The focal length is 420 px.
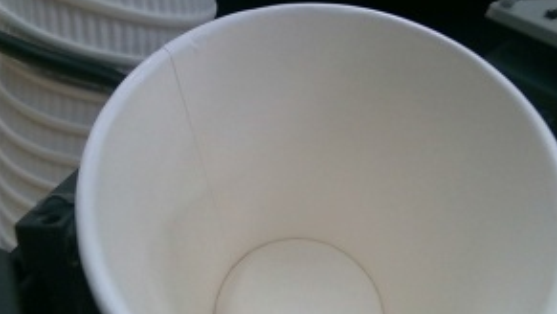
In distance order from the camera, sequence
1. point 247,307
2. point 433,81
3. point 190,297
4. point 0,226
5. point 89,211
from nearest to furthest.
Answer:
point 89,211
point 433,81
point 190,297
point 247,307
point 0,226

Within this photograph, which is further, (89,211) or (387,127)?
(387,127)

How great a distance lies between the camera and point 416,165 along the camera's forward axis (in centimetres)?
9.6

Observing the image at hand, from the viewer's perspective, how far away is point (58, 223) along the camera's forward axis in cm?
7.2

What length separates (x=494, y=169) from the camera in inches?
3.13

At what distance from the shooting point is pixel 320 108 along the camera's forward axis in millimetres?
99

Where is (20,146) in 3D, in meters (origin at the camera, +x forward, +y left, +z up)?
(0.158, 0.099, 0.004)

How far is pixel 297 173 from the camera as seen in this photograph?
0.383 feet

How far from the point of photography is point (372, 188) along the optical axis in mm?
110

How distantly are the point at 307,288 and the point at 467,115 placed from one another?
0.080m

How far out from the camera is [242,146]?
0.103m

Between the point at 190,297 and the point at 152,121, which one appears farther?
the point at 190,297

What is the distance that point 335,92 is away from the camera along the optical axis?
9.6 cm

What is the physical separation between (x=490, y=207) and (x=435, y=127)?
0.067 ft

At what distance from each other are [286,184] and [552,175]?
67 millimetres

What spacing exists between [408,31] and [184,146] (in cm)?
5.3

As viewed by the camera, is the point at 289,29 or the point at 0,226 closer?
the point at 289,29

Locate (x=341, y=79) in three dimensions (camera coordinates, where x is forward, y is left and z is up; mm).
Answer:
(94, -14, 17)

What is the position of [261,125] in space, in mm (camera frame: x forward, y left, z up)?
(100, 4, 7)

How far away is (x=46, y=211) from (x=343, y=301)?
0.302 ft

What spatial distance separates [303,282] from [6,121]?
0.415 feet

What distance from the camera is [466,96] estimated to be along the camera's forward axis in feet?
0.276

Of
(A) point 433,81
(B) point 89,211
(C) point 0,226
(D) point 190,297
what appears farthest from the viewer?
(C) point 0,226
